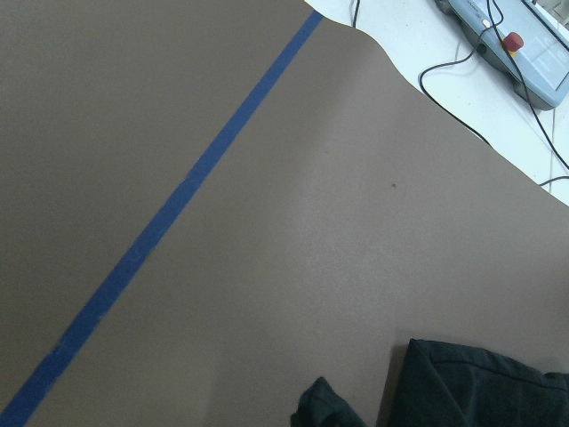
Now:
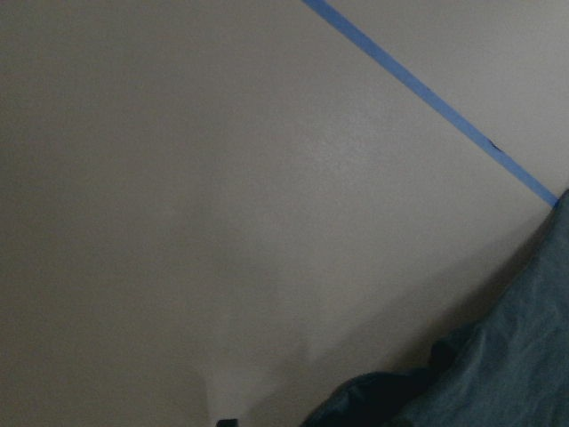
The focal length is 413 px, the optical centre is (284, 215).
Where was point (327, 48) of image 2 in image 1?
out of view
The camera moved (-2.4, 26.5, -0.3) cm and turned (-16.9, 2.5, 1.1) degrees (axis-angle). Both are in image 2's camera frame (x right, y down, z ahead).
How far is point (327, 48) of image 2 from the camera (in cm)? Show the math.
Match in image 1: out of view, so can't triangulate
Depth ≈ 22.1 cm
